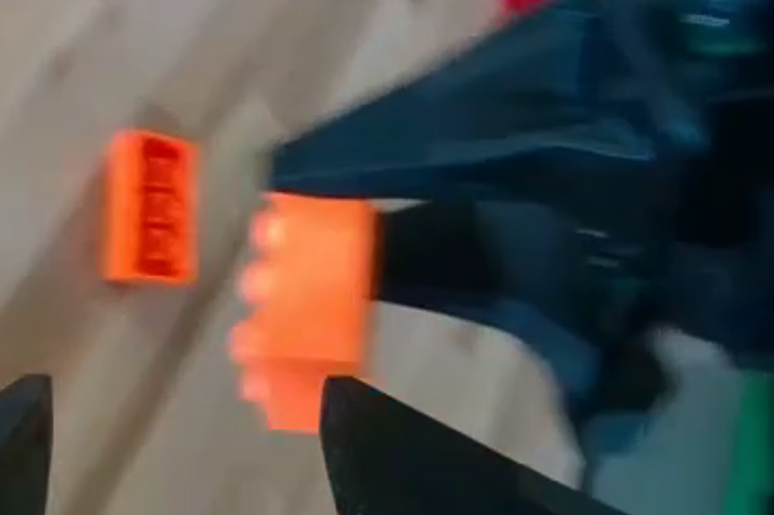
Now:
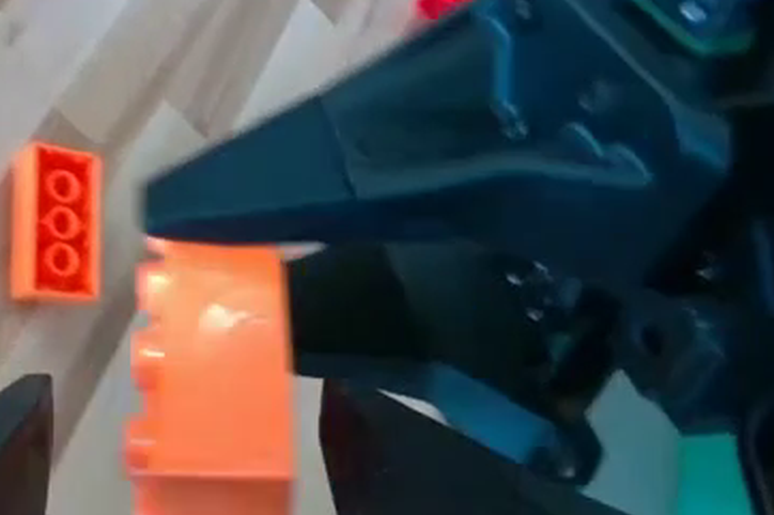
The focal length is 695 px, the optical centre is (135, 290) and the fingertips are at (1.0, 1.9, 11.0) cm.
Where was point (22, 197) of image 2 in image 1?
[117, 183]
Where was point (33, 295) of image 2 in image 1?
[127, 279]
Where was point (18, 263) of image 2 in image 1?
[113, 248]
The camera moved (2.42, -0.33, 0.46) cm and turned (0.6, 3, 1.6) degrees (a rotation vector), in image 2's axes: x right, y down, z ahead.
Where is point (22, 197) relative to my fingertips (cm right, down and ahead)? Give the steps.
Same point in image 1: (117, 183)
Lens distortion: small
Without the rotation = (117, 183) rotated by (-0.6, -3, -1.6) degrees = (78, 191)
Disparity in x = 78 - 22 = 56 px
Pixels from centre = 78 - 135 = -57 px
Depth = (focal length * move right - pixels from centre * move ahead) / disparity = (695 * 2.42 - (-57) * 0.46) / 56 = (1681.9 - (-26.22)) / 56 = 1708.12 / 56 = 30.5 cm
Right of the camera = (x - centre x) * depth / focal length = (22 - 135) * 30.5 / 695 = -5.0 cm
Down from the camera = (y - centre y) * depth / focal length = (197 - 290) * 30.5 / 695 = -4.1 cm
Offset = (right, down, depth) - fingertips = (-5.0, -4.1, 30.5) - (1.0, 1.9, 11.0) = (-6.0, -6.0, 19.5) cm
Is that point where the fingertips would close? no
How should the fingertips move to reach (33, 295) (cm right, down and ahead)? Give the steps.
Same point in image 1: (127, 279)
Lens distortion: small
Without the rotation = (127, 279) rotated by (-0.6, -3, -1.6) degrees = (90, 287)
Disparity in x = 90 - 33 = 57 px
Pixels from centre = 90 - 135 = -45 px
Depth = (focal length * move right - pixels from centre * move ahead) / disparity = (695 * 2.42 - (-45) * 0.46) / 57 = (1681.9 - (-20.7)) / 57 = 1702.6 / 57 = 29.9 cm
Right of the camera = (x - centre x) * depth / focal length = (33 - 135) * 29.9 / 695 = -4.4 cm
Down from the camera = (y - centre y) * depth / focal length = (295 - 290) * 29.9 / 695 = 0.2 cm
Offset = (right, down, depth) - fingertips = (-4.4, 0.2, 29.9) - (1.0, 1.9, 11.0) = (-5.4, -1.7, 18.9) cm
Is that point where the fingertips would close? no
